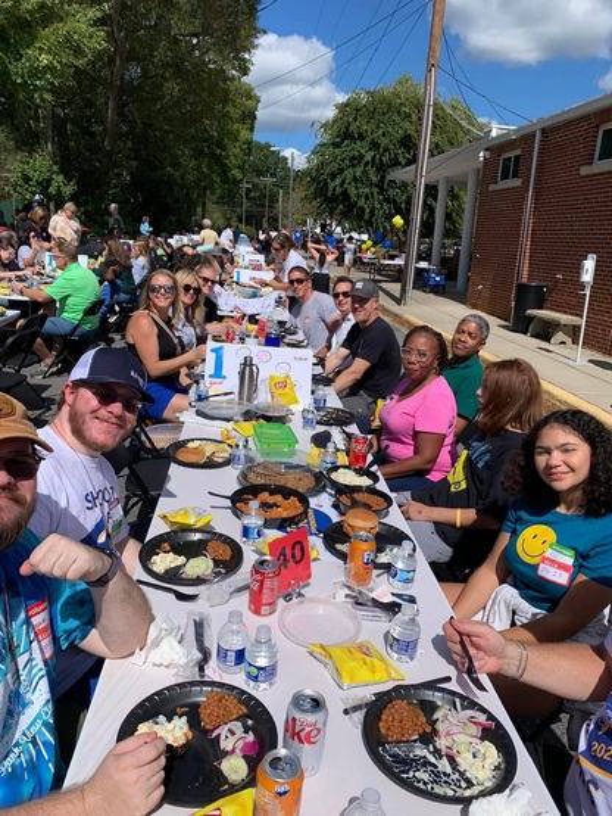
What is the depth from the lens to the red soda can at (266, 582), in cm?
197.5
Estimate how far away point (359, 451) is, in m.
3.44
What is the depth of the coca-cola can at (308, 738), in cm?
141.0
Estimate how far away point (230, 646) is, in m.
1.72
